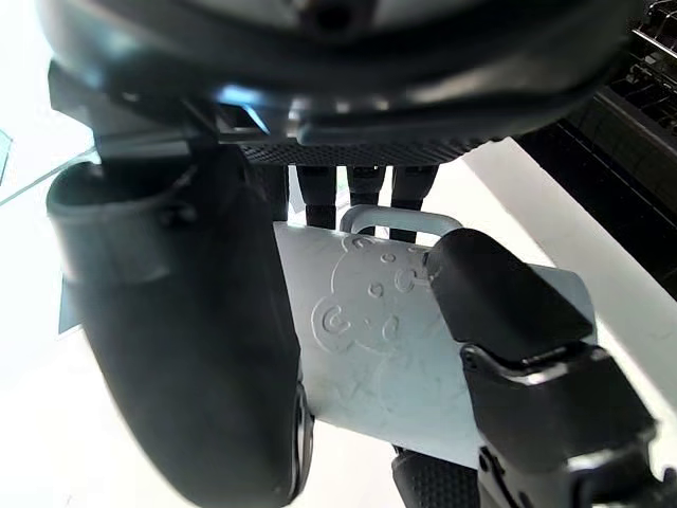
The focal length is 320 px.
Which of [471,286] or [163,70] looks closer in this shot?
[163,70]

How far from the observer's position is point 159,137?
0.159 ft

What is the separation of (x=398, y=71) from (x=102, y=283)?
5.3 centimetres

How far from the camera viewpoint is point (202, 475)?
0.058 metres

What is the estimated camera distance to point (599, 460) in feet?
0.176

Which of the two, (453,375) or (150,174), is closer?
(150,174)

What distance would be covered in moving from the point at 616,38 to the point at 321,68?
4.5 cm

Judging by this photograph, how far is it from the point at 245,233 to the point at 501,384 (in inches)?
2.19

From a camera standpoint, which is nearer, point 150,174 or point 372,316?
point 150,174

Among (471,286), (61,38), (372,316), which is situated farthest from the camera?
(372,316)

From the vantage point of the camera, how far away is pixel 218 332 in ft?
0.173

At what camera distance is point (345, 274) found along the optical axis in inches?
4.01

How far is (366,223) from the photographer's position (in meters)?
0.146

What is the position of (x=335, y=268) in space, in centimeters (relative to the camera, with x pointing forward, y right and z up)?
(10.3, -0.3, -0.3)

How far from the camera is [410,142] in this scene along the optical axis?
7.0 cm

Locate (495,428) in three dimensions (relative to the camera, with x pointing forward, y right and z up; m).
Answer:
(0.065, 0.031, -0.034)

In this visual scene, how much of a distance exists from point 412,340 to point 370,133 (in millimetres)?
58

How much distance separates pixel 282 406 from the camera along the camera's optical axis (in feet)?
0.210

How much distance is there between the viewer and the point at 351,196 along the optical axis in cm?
15.6

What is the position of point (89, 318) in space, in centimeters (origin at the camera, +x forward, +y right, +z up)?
(4.8, -3.8, -0.9)

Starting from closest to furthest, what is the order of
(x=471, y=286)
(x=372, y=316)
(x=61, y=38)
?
(x=61, y=38)
(x=471, y=286)
(x=372, y=316)

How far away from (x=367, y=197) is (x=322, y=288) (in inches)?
2.61
